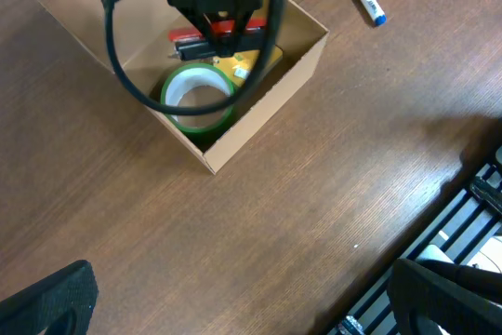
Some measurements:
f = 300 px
A guess about which side of the tape roll at pixel column 194, row 75 the marker at pixel column 378, row 22 is on turned out correct. Which side was guessed, left or right? Right.
Viewing this image upside down (turned, not mirrored), which side of the marker at pixel column 378, row 22 is the tape roll at pixel column 194, row 75 on, left or right? Right.
